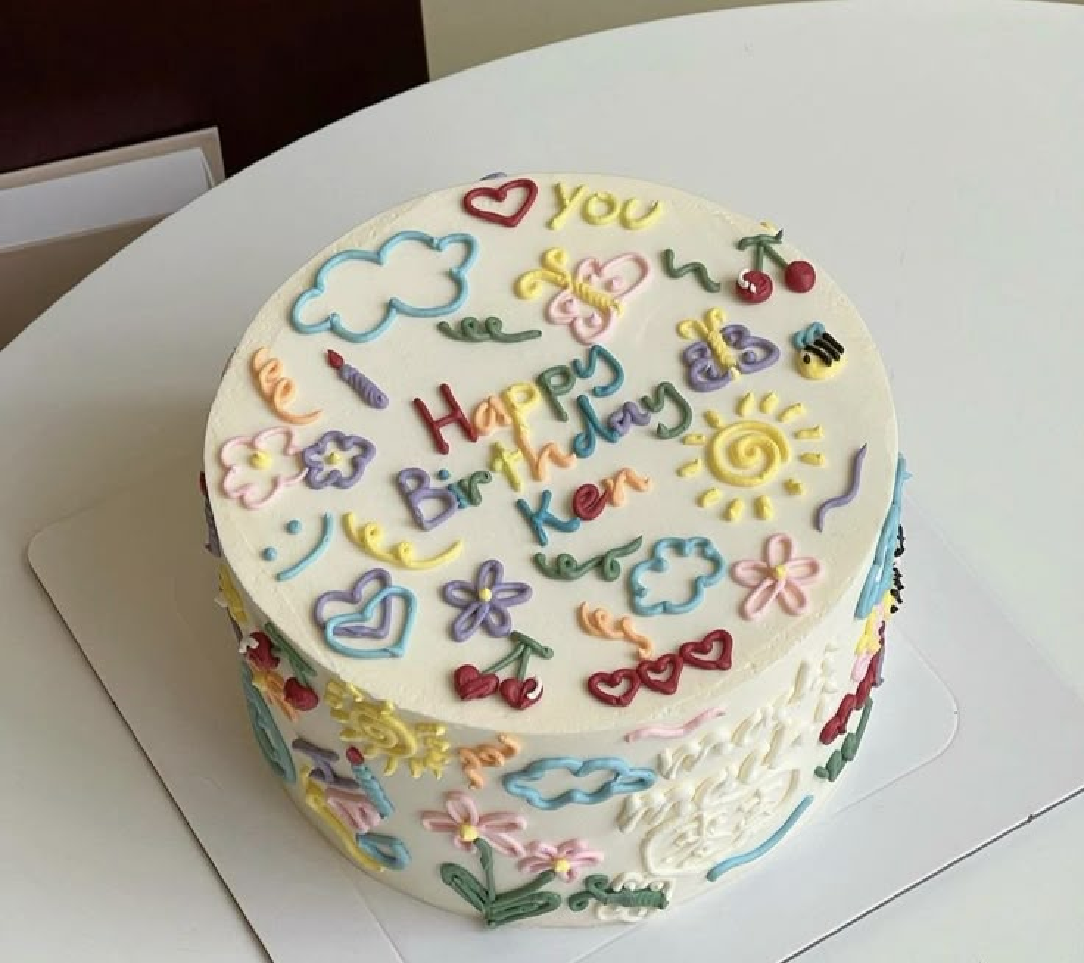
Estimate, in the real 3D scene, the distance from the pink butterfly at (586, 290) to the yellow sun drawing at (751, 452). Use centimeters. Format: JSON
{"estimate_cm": 6.5}

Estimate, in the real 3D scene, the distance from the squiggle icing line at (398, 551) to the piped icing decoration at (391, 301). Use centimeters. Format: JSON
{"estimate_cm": 7.7}

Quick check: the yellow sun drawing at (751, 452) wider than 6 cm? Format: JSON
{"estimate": false}

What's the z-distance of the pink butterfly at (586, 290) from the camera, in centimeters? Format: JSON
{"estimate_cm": 69.8}

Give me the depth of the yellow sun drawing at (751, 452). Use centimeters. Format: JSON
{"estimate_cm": 66.4}

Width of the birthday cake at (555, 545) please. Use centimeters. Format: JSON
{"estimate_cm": 16.0}

